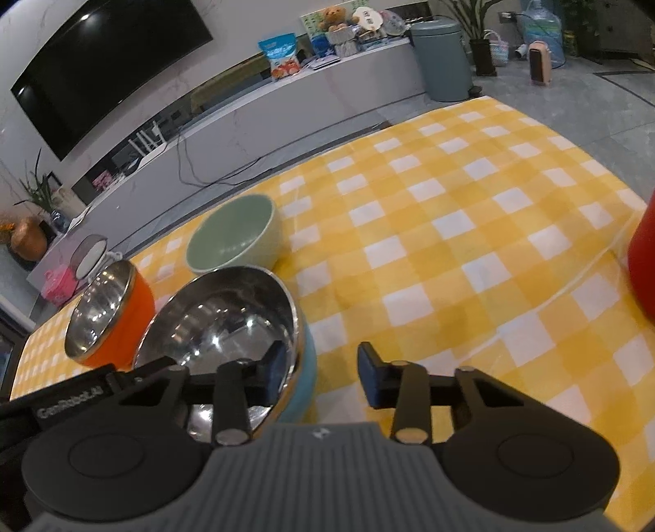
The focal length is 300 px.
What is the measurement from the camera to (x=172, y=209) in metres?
1.55

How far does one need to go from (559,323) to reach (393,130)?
0.32 meters

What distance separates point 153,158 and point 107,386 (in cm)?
161.4

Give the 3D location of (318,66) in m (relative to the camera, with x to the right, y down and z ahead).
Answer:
(-0.018, -1.015, 1.239)

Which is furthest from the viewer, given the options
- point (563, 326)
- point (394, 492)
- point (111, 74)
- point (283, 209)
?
point (111, 74)

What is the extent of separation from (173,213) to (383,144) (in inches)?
57.32

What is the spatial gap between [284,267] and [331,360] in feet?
0.35

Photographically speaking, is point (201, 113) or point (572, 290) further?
point (201, 113)

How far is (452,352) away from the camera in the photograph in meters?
0.17

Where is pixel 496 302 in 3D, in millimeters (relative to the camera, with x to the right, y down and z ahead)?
(116, 18, 181)

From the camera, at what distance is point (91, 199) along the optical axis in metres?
1.59

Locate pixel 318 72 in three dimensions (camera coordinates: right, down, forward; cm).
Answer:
(-1.8, -94.7, 120.6)

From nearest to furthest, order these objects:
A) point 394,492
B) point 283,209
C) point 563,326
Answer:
point 394,492
point 563,326
point 283,209

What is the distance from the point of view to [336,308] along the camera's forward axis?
0.23 m

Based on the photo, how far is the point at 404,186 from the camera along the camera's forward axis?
0.940 feet

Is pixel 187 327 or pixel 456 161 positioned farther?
pixel 456 161

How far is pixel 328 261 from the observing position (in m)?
0.26

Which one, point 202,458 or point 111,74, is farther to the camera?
point 111,74

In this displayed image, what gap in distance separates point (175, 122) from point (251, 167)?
0.57 metres

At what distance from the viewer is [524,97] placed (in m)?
1.02

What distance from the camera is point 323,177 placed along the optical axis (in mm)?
352

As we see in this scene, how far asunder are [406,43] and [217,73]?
38.50 inches

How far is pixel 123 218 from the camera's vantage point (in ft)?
4.96
